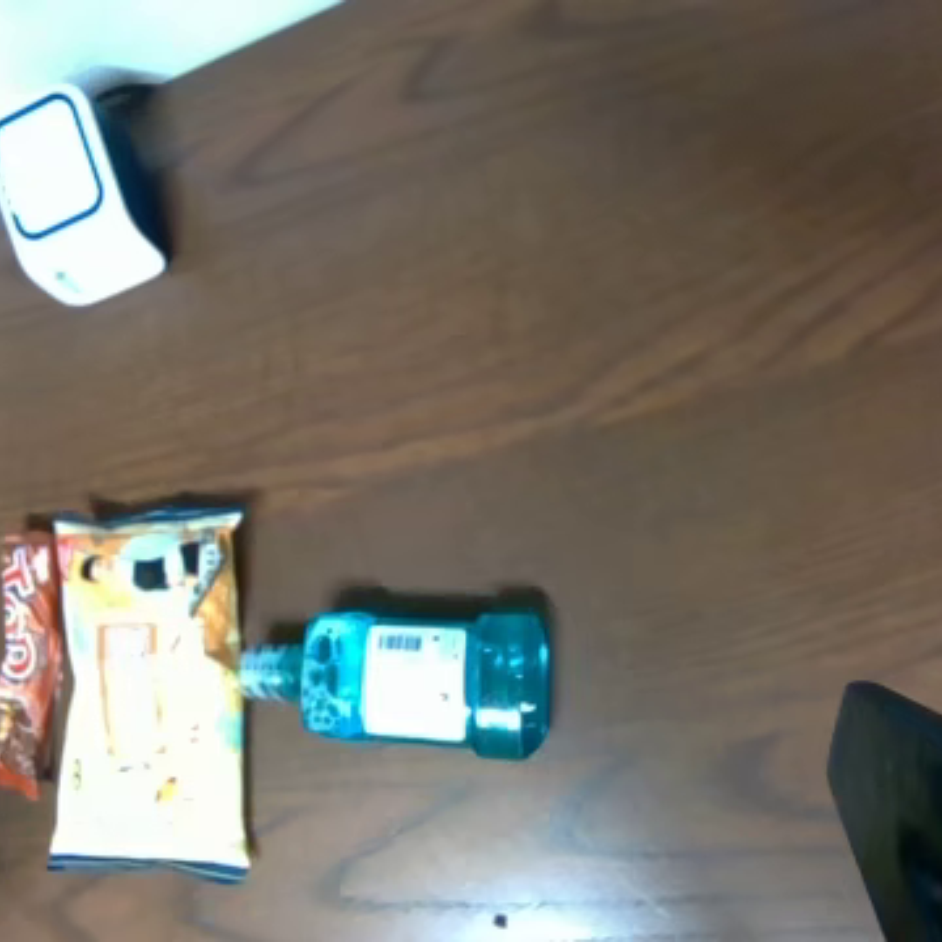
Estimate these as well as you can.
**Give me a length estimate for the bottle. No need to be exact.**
About 0.17 m

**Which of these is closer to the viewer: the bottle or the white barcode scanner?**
The bottle

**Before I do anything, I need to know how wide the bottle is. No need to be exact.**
About 0.07 m

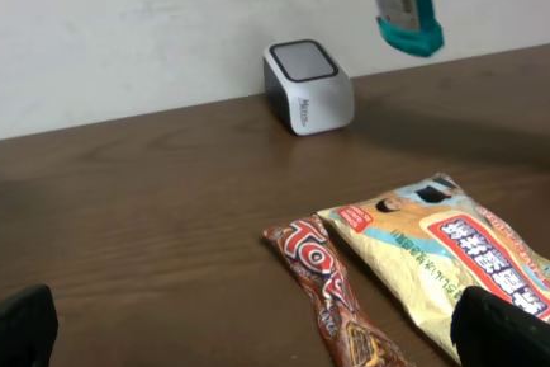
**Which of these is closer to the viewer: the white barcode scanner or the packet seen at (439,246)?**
The packet

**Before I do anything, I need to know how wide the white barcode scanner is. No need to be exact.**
About 0.11 m

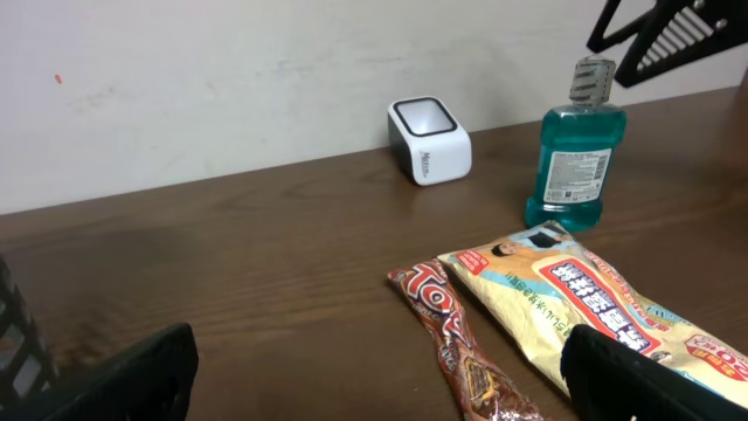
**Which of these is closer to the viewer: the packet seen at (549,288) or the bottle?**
The packet

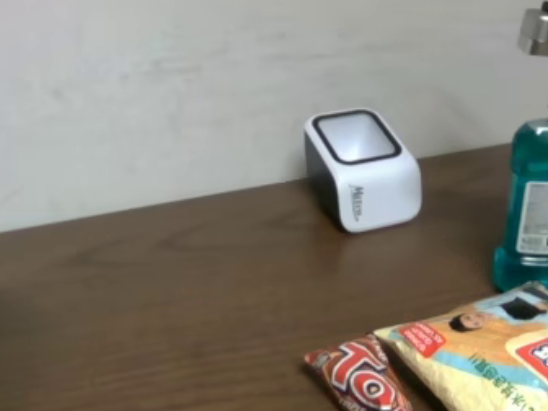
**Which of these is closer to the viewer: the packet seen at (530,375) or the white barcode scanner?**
The packet

